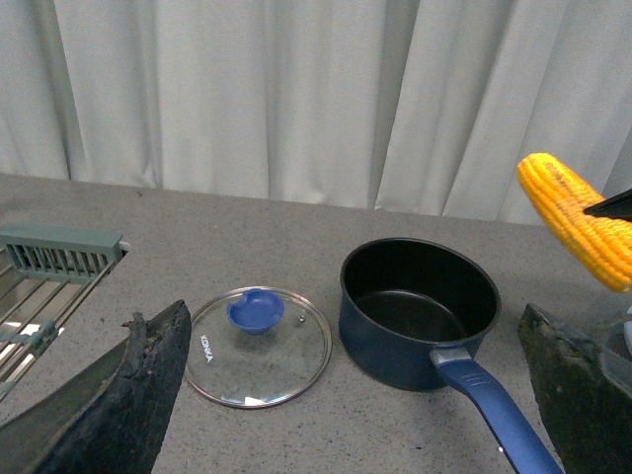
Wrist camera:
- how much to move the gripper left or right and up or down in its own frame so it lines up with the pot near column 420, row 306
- Right 0.126 m, then down 0.258 m.
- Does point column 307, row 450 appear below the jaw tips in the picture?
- Yes.
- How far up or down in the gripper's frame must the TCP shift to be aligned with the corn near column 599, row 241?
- Down 0.083 m.
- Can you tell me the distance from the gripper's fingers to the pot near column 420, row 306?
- 0.431 m.
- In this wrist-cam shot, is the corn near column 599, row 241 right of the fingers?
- Yes.
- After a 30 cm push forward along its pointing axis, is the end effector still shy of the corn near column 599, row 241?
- No.
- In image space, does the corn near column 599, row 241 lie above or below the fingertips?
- Above.
